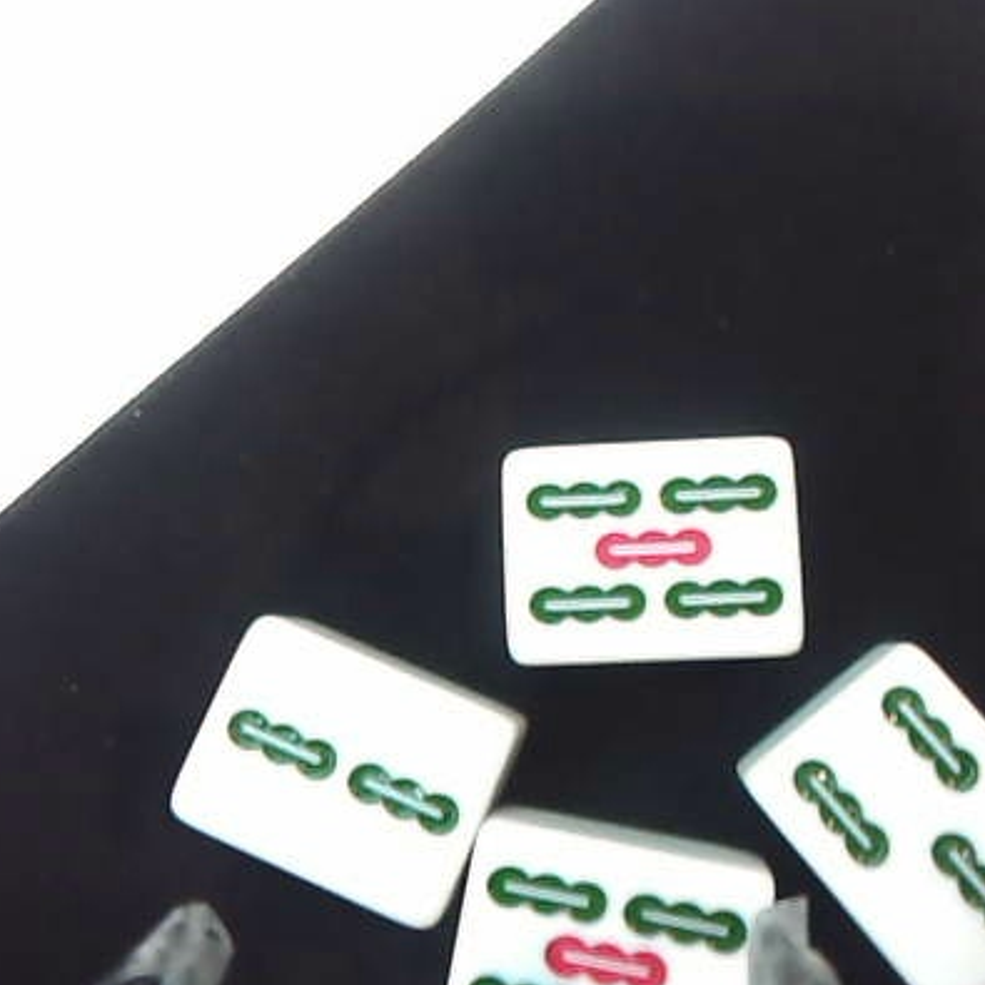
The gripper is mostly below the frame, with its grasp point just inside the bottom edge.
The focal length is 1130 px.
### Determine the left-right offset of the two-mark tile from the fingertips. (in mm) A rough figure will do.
left by 25

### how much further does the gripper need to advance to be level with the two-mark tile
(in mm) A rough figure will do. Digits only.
63

